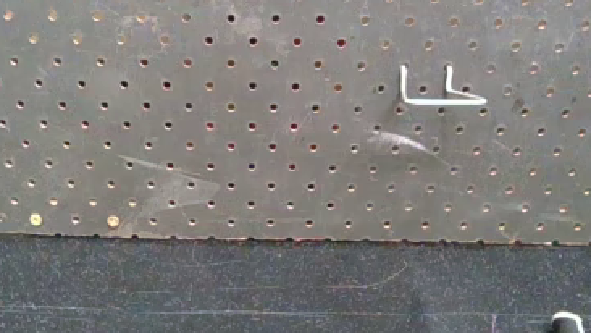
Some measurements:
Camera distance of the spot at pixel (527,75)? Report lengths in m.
0.327
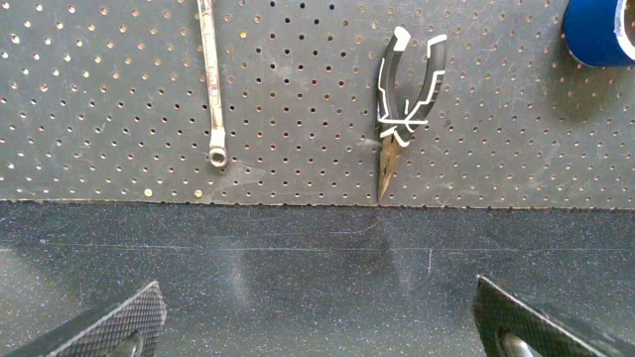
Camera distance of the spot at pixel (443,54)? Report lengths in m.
0.254
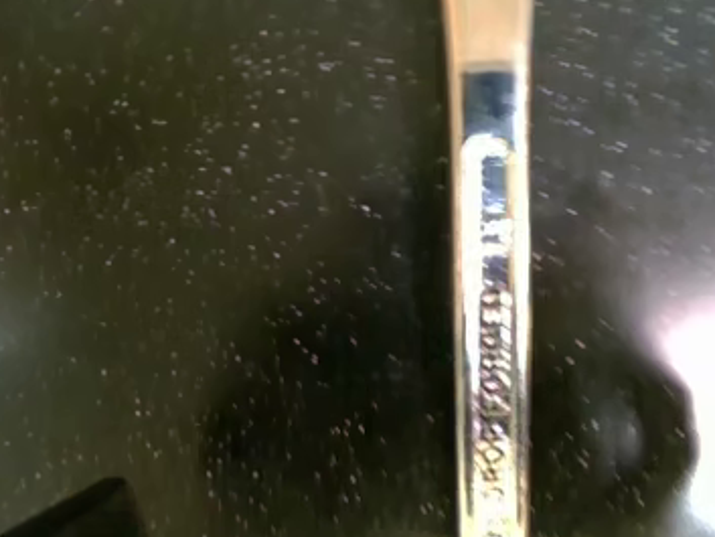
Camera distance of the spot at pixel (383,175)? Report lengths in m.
0.108
